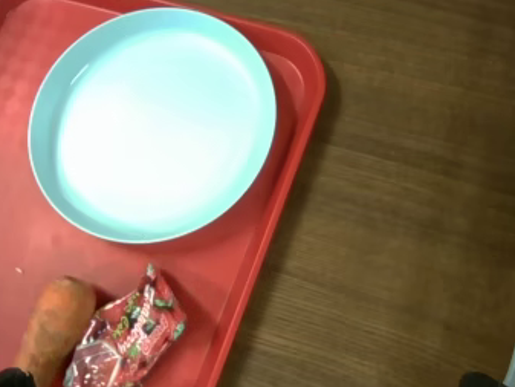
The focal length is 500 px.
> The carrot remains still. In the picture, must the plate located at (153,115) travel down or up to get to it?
Down.
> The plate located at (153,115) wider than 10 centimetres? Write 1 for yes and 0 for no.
1
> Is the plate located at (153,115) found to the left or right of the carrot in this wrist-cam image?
Right.
